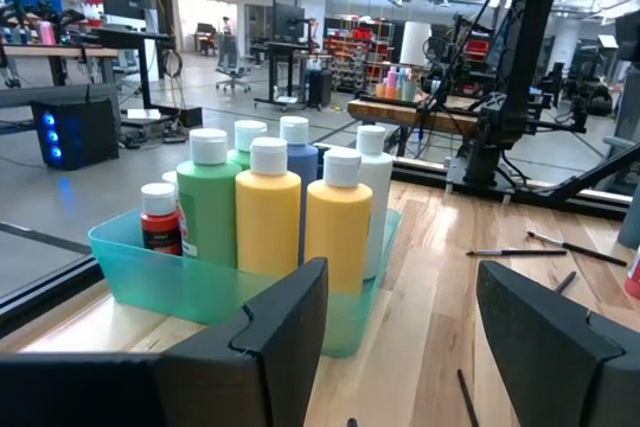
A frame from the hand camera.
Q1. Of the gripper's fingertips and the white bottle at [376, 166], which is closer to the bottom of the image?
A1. the gripper's fingertips

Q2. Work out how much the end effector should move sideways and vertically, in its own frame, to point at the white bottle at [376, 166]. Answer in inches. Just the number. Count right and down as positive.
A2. (-0.2, 1.0)

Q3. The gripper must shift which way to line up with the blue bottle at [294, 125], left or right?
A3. left

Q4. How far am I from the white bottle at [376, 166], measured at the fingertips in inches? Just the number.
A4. 10.8

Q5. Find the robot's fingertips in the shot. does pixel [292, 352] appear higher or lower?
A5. lower

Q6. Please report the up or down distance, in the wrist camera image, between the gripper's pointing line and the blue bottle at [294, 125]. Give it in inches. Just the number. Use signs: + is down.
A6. -0.6

